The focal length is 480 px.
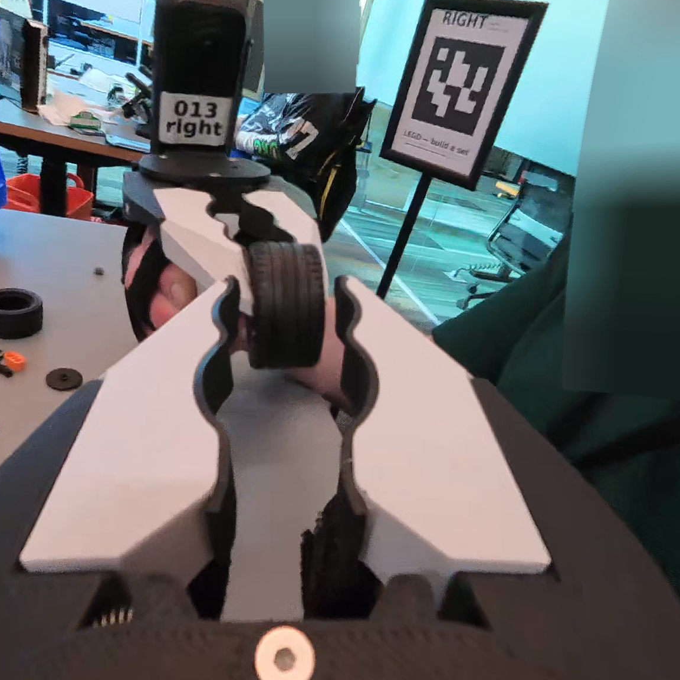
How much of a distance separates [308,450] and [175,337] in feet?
0.843

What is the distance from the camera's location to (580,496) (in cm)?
7.6

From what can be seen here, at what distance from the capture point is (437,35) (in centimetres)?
93.7

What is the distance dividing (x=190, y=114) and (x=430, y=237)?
4098 millimetres

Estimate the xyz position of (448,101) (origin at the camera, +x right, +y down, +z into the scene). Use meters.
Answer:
(0.205, -0.471, 0.951)

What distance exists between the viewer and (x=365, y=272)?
10.203 feet

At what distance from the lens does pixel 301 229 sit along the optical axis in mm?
206

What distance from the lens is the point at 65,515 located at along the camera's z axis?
0.211 ft

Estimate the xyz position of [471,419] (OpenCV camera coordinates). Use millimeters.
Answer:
(22, 14, 88)

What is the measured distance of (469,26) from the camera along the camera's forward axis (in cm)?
89.5

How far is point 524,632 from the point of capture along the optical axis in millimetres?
58

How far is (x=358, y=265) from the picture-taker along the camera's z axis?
10.392 feet

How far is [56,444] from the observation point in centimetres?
7.4

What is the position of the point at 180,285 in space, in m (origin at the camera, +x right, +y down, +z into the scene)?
(-0.073, -0.025, 0.208)

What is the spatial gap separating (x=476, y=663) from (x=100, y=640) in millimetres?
39

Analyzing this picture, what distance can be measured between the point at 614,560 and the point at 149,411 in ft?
0.240

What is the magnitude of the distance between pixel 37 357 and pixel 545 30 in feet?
8.596
